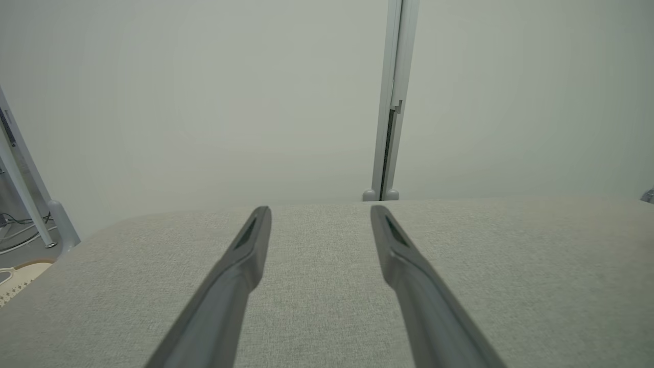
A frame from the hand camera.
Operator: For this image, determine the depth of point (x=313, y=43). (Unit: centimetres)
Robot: It's about 59.2 cm away.
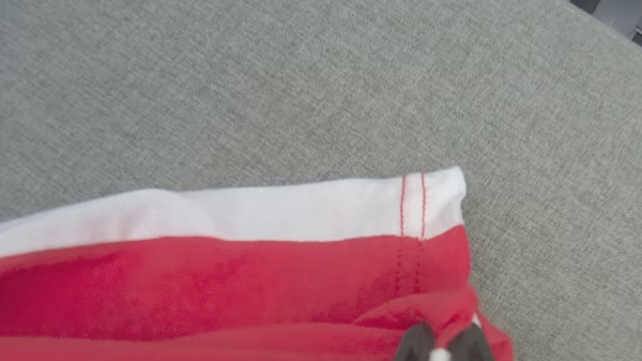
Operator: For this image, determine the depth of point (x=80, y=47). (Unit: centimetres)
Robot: It's about 18.8 cm away.
